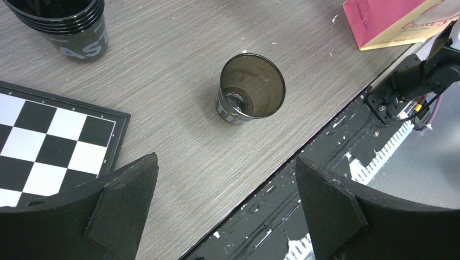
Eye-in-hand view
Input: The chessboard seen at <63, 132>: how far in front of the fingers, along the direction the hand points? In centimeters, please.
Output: 10.3 centimeters
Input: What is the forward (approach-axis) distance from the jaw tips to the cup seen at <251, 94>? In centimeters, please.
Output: 19.9 centimeters
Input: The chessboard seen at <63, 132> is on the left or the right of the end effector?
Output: left
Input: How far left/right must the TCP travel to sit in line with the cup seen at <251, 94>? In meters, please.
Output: right 0.036 meters
